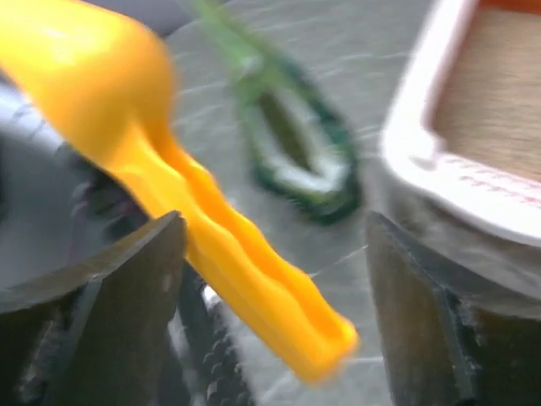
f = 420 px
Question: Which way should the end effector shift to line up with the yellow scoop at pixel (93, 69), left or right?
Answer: left

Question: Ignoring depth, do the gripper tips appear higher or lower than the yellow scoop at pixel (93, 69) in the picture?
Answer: lower

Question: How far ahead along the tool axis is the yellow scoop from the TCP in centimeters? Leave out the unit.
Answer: 4.2

